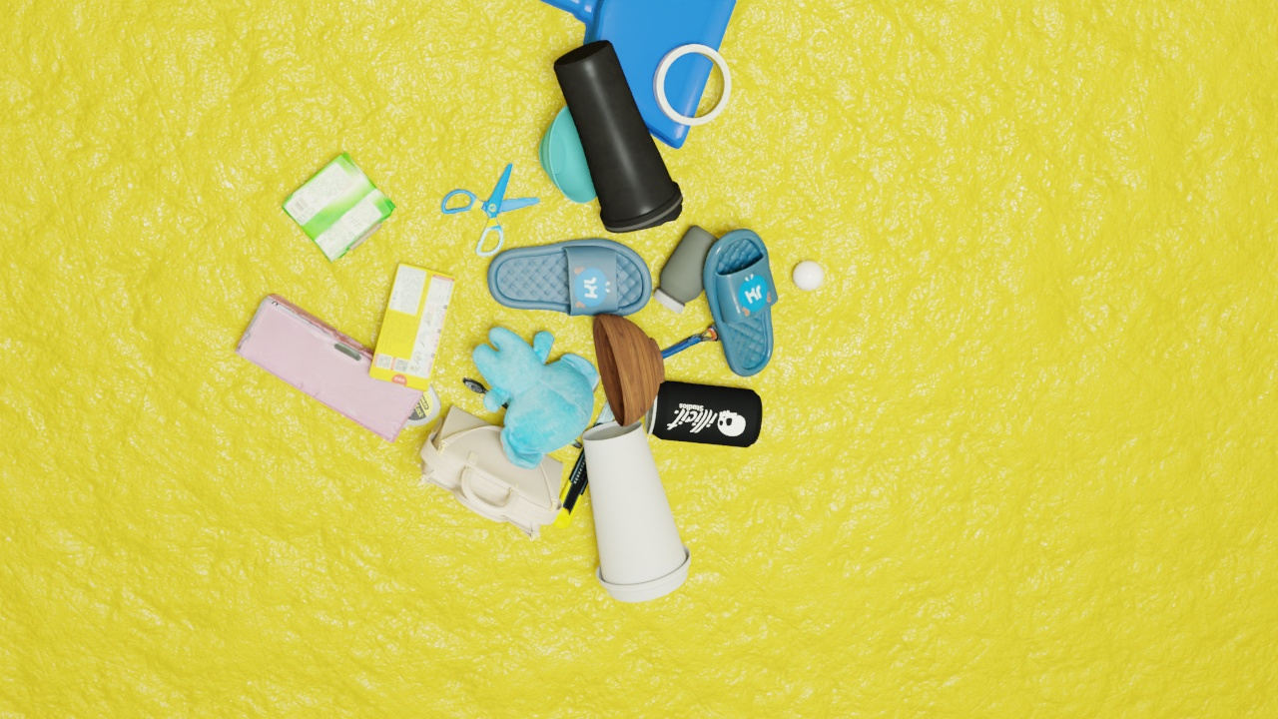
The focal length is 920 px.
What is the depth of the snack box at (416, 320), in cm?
116.3
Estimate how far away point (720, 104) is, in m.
1.10
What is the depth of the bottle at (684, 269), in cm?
118.8
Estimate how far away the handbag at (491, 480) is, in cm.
116.3
